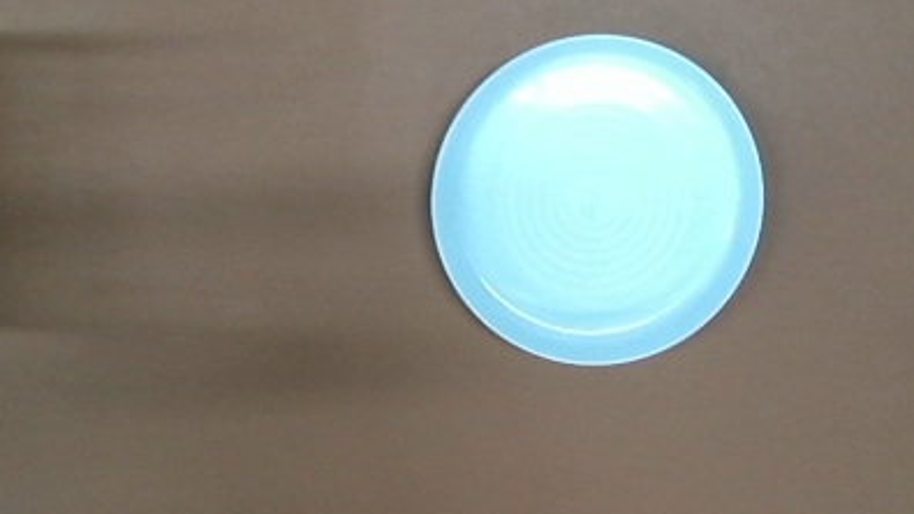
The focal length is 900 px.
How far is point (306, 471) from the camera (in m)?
0.54
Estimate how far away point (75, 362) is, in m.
0.53
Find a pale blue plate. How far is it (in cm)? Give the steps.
Position in the image: (598, 197)
Endpoints: (429, 200), (764, 200)
Size in pixels = 764 - 429 = 335 px
Actual size ≈ 18.9 cm
Distance from the camera = focal length * actual size / size in pixels = 900 * 18.9 / 335 = 50.8 cm
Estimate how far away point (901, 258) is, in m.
0.52
